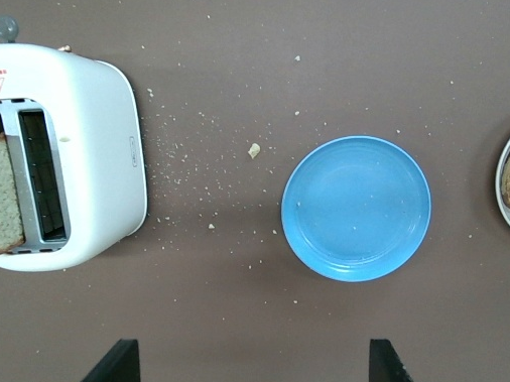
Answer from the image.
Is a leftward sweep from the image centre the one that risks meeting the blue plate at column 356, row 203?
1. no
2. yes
1
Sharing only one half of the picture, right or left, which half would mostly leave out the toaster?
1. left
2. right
2
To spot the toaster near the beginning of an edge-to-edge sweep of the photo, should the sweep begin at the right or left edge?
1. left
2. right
1
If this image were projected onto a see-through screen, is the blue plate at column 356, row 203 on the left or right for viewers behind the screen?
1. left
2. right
1
